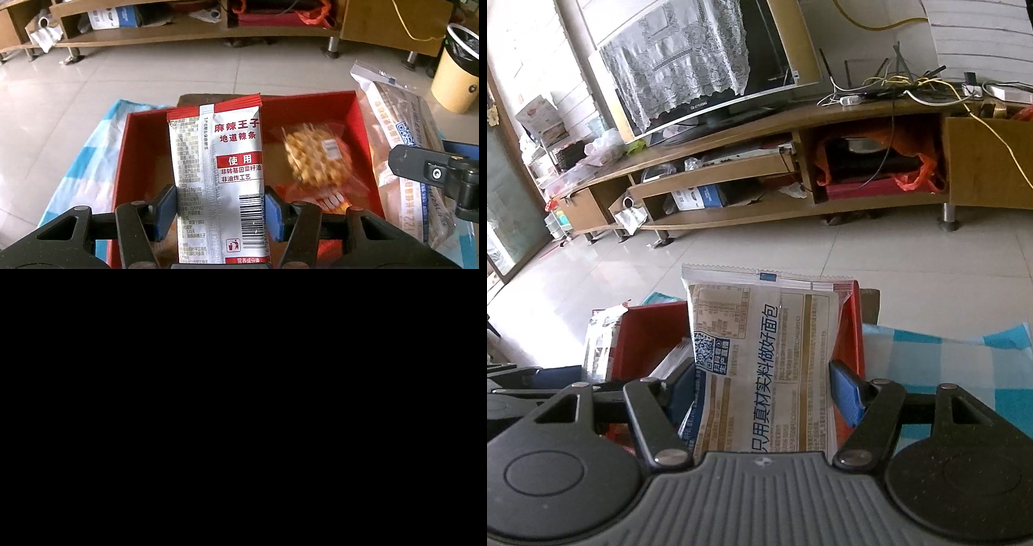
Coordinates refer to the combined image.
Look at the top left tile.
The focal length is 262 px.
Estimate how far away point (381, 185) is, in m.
0.136
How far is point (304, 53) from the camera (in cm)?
95.4
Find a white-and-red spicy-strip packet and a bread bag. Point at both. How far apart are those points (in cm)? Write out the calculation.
White-and-red spicy-strip packet: pixel (221, 175), depth: about 14.5 cm
Bread bag: pixel (388, 119), depth: about 12.9 cm
Offset in the image plane: about 10.2 cm
Depth offset = 14.5 - 12.9 = 1.6 cm
Straight-line distance = sqrt(offset in the image plane^2 + depth offset^2) = sqrt(10.2^2 + 1.6^2) = 10.3 cm
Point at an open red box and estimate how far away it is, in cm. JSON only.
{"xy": [308, 101], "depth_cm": 29.6}
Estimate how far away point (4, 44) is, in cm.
104.3
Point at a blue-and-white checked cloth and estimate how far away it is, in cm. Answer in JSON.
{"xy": [81, 167], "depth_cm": 32.0}
